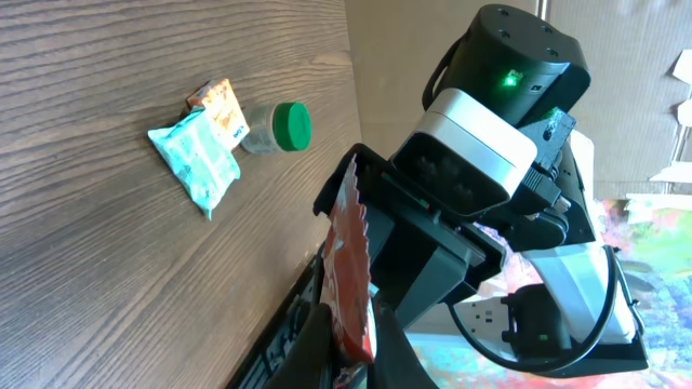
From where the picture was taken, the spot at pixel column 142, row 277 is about 0.34 m away.
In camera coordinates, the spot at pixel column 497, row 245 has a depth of 0.19 m.
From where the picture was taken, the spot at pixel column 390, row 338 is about 0.07 m away.
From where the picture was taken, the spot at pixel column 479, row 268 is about 0.19 m away.
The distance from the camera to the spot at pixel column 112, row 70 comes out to 0.31 m.
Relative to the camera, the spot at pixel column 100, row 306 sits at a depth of 0.30 m.
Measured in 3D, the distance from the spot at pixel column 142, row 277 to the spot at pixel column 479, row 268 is 0.32 m.
